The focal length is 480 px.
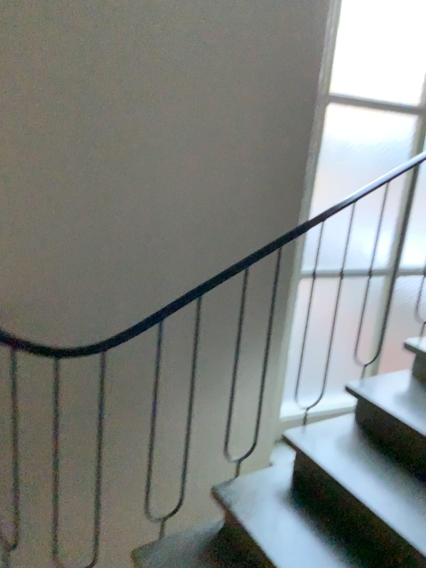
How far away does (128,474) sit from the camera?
210cm

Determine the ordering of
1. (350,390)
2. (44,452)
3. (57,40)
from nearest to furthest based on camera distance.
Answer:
1. (57,40)
2. (44,452)
3. (350,390)

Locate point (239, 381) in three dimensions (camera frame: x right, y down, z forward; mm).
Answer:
(125, 473, 2164)

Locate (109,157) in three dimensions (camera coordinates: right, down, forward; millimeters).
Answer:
(-365, -424, 1676)

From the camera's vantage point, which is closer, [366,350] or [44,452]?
[44,452]

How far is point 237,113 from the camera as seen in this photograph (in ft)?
5.94

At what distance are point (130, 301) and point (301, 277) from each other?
0.68 meters

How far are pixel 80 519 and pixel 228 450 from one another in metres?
0.71

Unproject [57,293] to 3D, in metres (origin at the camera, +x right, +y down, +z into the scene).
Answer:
(-0.56, 0.06, 1.74)

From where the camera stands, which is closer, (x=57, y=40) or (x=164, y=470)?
(x=57, y=40)

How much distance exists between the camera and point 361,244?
6.26 feet

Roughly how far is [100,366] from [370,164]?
1.63 metres

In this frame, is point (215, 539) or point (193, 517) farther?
point (193, 517)

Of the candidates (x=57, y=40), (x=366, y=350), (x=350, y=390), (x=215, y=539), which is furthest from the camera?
(x=366, y=350)

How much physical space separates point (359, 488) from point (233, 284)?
0.89 meters

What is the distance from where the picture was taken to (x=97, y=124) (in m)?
1.63

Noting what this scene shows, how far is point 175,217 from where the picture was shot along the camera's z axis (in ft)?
6.03

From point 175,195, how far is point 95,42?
1.89 feet

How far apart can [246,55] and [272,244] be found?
0.71m

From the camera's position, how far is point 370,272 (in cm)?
195

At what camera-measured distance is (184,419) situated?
2111 millimetres

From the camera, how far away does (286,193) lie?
1.99 meters

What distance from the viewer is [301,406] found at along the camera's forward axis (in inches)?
102
